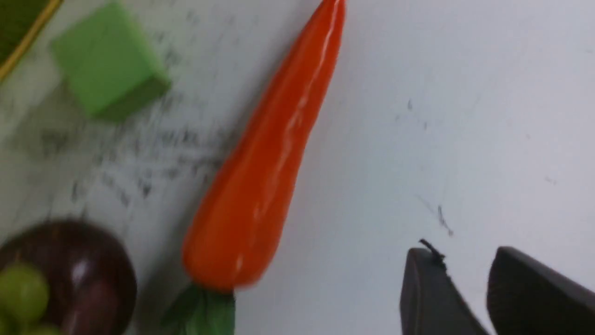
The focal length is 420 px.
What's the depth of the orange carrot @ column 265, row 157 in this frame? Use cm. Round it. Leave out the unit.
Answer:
21
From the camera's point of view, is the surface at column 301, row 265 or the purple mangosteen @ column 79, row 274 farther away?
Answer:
surface at column 301, row 265
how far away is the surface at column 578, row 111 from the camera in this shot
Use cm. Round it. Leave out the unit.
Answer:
25
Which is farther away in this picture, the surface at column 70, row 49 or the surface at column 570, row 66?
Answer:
surface at column 570, row 66
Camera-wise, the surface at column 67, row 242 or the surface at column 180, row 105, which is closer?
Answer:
surface at column 67, row 242
